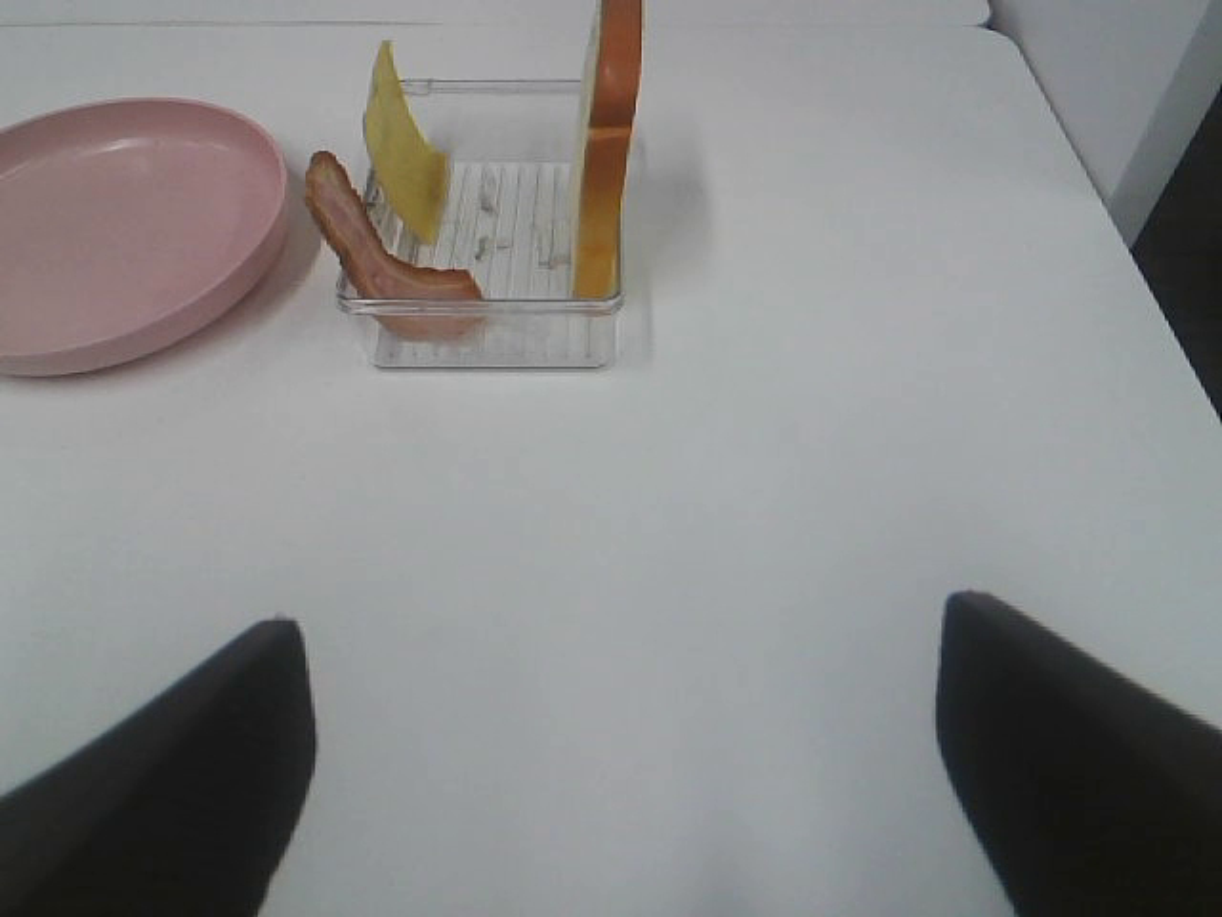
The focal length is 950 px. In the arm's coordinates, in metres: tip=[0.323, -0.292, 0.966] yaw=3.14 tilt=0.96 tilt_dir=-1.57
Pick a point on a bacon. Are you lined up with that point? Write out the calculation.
Bacon: pixel (375, 272)
Where the gripper would land, going straight down: below the picture
Gap right in the picture ≈ -0.105 m
Gap up in the picture ≈ 0.271 m
Picture right, in the arm's axes = (cos(yaw), sin(yaw)) = (cos(3.14), sin(3.14)) = (-1.000, 0.002)
Picture up, in the arm's axes = (-sin(yaw), cos(yaw)) = (-0.002, -1.000)
Move = gap right × picture right + gap up × picture up = -0.105 × (-1.000, 0.002) + 0.271 × (-0.002, -1.000) = (0.104, -0.271) m
New position = tip + move = (0.323, -0.292) + (0.104, -0.271) = (0.427, -0.563) m
Distance to move = √(0.104² + (-0.271)²) = 0.290 m
Lined up (within 0.02 m)? 0.290 ≥ 0.02, so no
